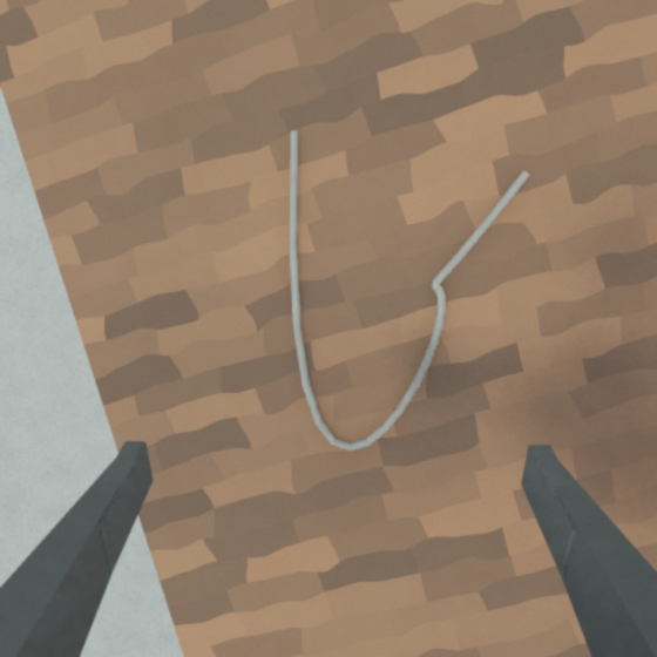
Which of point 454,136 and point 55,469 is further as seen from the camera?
point 55,469

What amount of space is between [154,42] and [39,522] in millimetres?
1256

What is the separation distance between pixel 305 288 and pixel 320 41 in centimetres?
17.2

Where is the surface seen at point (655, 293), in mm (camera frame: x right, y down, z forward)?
(224, -24, 380)

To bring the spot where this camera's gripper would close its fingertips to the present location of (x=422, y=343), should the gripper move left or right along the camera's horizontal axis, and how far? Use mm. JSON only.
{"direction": "right", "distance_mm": 66}

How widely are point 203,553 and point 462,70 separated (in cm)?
39.9

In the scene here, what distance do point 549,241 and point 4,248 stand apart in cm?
125.1

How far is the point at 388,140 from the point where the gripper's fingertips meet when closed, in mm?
291

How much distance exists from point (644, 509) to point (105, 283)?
0.42 meters

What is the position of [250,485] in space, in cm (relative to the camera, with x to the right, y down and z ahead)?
(-5.9, 11.8, 41.8)

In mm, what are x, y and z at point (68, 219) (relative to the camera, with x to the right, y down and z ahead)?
(-194, -81, 413)

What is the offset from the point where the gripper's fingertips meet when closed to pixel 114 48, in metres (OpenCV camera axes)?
(-0.156, -0.239, 0.246)

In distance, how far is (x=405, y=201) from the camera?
1.277 ft

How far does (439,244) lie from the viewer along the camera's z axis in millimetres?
390

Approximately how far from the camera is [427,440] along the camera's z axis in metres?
0.40

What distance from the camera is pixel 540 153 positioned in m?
0.38

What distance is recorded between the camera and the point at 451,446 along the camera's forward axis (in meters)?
0.40

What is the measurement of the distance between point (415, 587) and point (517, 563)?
3.02 inches

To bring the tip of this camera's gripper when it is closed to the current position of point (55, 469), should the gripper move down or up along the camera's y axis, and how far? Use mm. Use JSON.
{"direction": "down", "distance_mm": 292}

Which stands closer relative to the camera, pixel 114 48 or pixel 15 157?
pixel 114 48

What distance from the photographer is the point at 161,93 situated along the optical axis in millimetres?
398

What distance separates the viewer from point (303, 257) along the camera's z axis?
1.310 feet

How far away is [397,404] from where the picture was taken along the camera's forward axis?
0.40 m

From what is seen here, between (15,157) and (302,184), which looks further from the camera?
(15,157)

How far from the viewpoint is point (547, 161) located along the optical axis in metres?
0.38
